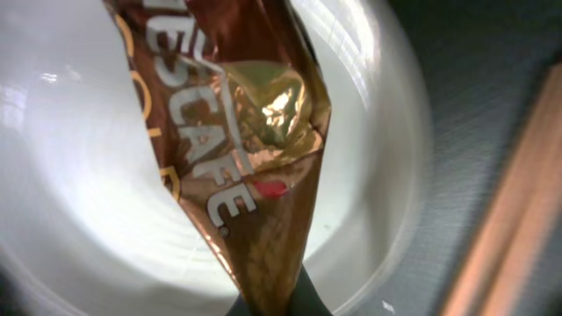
depth from camera for the brown-and-gold foil wrapper at (255, 149)
Answer: 3.6 inches.
Can the camera see the round white plate right now? (yes/no)
Answer: Yes.
